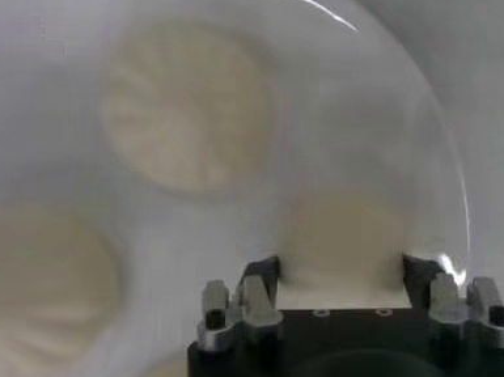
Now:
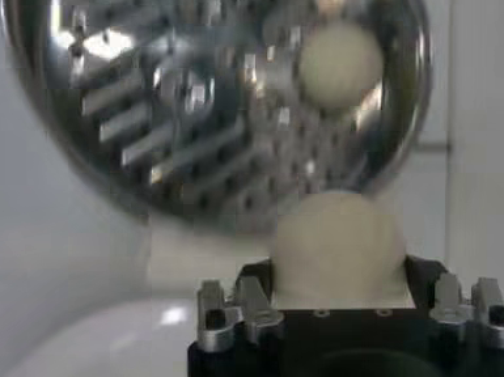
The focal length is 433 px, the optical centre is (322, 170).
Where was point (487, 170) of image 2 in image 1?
out of view
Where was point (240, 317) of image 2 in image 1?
on the gripper
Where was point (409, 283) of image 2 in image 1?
on the gripper
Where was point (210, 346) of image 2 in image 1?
on the gripper
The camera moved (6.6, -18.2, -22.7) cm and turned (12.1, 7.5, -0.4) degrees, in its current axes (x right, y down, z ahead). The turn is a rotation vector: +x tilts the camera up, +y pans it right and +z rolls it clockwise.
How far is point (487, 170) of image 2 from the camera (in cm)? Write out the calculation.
Match in image 1: out of view, so can't triangulate
Depth ~ 56.6 cm
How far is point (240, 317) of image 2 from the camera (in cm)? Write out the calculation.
Match in image 1: it moves with the camera, so can't triangulate
Depth ~ 15.5 cm
